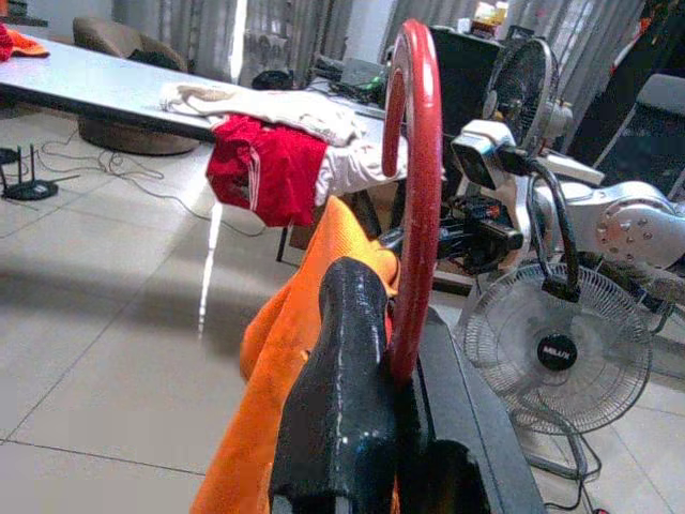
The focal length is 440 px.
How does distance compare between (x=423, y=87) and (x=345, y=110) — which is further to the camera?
(x=345, y=110)

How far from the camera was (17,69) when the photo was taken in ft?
2.79

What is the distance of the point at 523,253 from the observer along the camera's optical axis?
312mm

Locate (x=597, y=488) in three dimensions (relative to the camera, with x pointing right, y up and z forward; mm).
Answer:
(698, -640, 1196)

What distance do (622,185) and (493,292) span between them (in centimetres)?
86.9

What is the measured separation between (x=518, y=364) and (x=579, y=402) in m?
0.17

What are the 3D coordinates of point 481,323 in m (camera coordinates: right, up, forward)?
(0.378, -0.185, 1.213)

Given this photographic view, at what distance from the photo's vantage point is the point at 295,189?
0.86 meters

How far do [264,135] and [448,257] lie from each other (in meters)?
0.64

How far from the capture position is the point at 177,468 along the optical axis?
0.92m

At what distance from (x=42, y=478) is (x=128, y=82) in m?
0.85

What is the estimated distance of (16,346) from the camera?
3.432 ft

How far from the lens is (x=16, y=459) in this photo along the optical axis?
2.771 feet

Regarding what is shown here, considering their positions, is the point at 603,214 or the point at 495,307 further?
the point at 495,307

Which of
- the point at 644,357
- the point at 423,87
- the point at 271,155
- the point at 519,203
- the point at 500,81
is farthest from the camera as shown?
the point at 500,81

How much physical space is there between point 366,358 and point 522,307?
1195 mm

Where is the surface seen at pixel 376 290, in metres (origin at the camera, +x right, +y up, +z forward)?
(0.006, -0.006, 0.086)

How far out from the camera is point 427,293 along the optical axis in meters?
0.06

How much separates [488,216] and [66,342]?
1.16 m

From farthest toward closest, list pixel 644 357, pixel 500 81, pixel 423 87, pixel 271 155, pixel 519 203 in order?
1. pixel 500 81
2. pixel 644 357
3. pixel 271 155
4. pixel 519 203
5. pixel 423 87

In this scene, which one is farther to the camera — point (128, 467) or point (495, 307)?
point (495, 307)

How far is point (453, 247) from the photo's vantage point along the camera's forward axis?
31.6 cm

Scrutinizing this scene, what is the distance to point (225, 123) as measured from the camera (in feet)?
2.74
